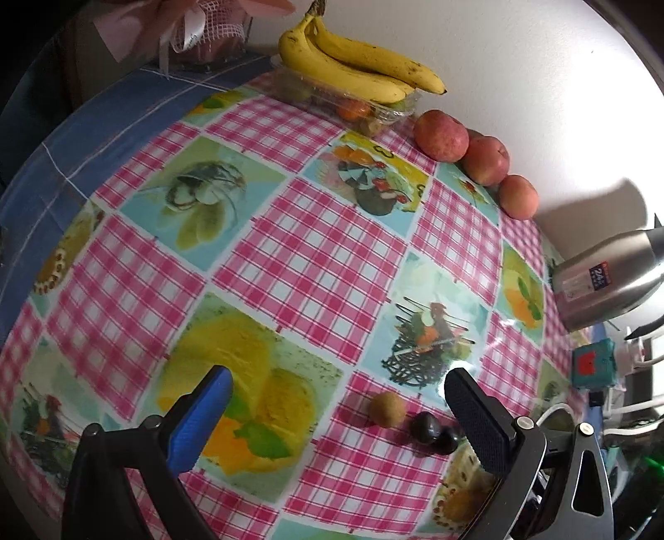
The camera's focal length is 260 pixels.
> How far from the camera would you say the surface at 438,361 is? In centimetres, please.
20.6 centimetres
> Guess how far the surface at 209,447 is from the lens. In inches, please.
5.3 inches
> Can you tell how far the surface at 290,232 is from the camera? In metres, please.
0.201 metres
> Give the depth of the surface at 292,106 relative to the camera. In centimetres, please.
25.6 centimetres
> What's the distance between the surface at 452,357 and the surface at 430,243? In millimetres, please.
114 millimetres
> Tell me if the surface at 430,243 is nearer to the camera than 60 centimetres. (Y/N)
Y
